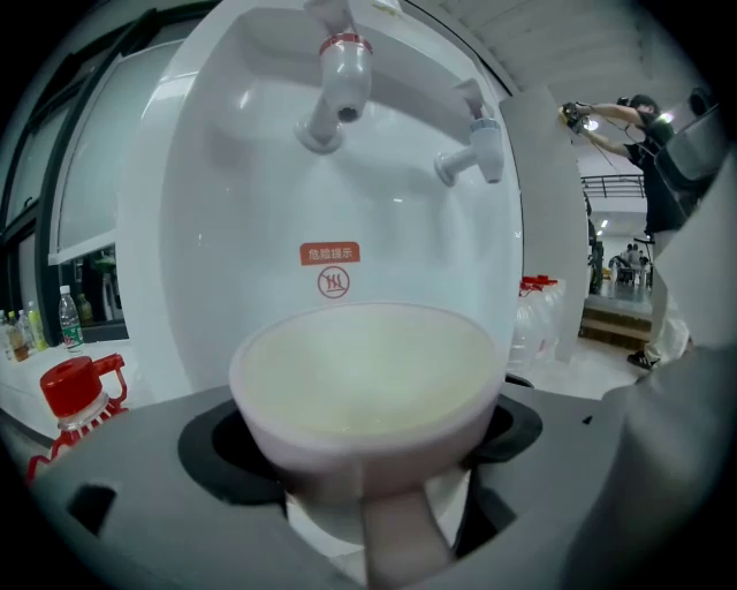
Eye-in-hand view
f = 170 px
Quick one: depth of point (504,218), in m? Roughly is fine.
0.14 metres.
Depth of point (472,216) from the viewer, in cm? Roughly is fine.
14 centimetres.
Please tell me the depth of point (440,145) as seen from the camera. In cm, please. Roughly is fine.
11 centimetres.
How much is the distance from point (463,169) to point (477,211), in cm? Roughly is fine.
4 centimetres.
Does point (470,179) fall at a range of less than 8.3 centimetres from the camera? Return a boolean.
False
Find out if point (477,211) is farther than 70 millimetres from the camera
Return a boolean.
True
